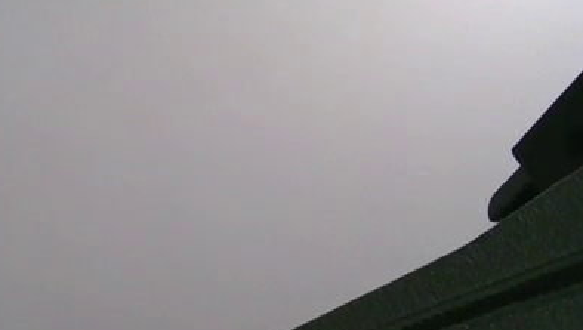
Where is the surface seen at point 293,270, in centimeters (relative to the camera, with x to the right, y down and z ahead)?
(0.1, 11.6, 70.5)

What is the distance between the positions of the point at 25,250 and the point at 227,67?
32.6 centimetres

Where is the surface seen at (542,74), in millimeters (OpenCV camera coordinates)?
(244, -87, 679)

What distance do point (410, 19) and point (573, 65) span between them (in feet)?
0.533

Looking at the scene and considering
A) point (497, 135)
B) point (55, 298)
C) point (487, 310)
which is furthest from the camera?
point (55, 298)

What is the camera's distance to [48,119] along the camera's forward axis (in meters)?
0.736

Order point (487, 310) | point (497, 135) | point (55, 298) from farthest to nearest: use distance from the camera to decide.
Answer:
1. point (55, 298)
2. point (497, 135)
3. point (487, 310)

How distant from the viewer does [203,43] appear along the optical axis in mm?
716

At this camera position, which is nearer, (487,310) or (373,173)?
(487,310)

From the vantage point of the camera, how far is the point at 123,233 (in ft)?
2.382

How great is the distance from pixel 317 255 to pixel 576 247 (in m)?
0.623

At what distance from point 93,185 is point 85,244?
0.233 ft

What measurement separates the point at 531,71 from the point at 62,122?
506mm

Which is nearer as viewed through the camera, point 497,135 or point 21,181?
point 497,135

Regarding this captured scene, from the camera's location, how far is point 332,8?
702mm

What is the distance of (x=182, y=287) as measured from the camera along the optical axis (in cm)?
71.8

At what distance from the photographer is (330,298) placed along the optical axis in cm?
70.1

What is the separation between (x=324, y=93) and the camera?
70.3cm

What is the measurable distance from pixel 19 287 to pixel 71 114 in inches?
8.68

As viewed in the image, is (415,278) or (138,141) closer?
(415,278)

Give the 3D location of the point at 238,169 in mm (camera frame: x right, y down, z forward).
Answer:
(-59, 6, 712)

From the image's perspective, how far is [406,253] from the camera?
2.273 ft

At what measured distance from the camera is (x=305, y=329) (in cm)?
9.1
